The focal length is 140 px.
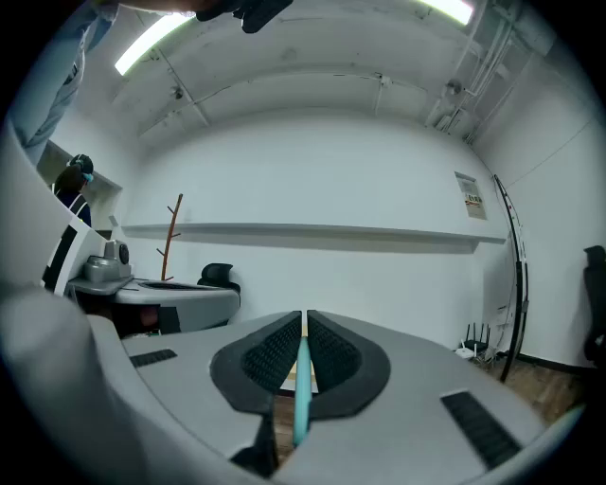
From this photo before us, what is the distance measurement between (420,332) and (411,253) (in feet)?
1.814

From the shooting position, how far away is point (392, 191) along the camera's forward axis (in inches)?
27.00

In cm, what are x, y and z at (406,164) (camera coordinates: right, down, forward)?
(62.1, -45.7, 70.3)

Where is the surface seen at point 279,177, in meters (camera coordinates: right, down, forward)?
(-0.130, -0.328, 0.718)

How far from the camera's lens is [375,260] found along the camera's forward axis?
29.58 inches

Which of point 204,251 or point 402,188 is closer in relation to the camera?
point 402,188

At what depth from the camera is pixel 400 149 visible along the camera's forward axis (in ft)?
2.353

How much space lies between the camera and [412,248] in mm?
748

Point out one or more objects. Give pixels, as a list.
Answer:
- bare coat stand [170, 237]
- straw [301, 392]

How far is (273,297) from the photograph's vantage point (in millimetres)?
748

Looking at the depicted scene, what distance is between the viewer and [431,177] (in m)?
0.689

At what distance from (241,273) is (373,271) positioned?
0.741 metres

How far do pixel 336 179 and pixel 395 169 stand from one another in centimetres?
37.2

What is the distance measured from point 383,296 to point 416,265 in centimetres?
28.7

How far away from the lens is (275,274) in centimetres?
75.9

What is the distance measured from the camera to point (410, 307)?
0.721m
